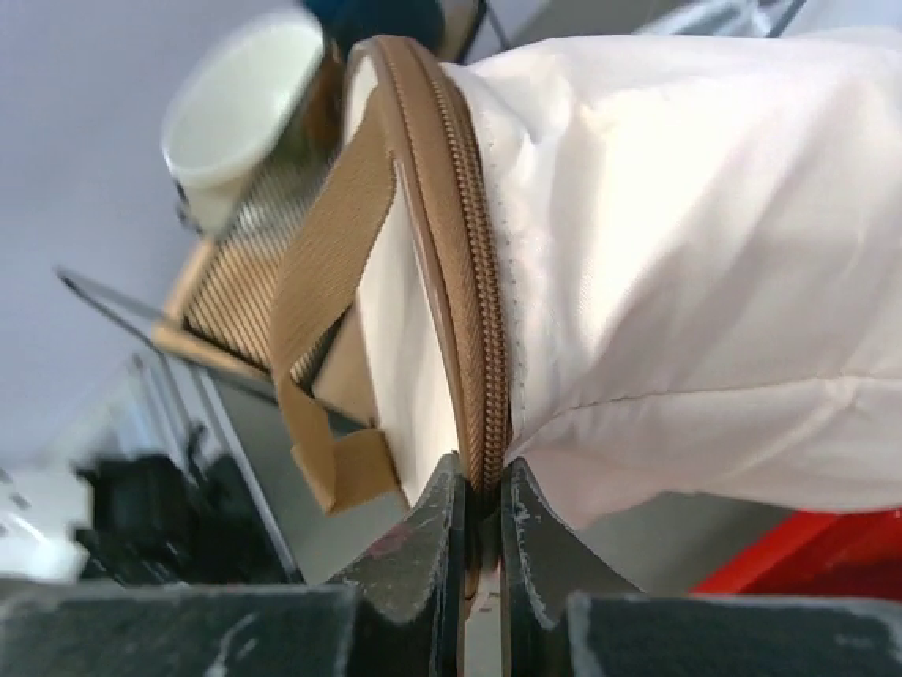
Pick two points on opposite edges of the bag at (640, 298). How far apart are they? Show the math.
Actual size ≈ 12.2 cm
Edges: (637, 36), (643, 499)
Size in pixels = √((643 − 637)² + (499 − 36)²) = 463 px
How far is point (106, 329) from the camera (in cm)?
68.1
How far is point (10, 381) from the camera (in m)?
0.662
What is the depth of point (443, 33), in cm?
40.8
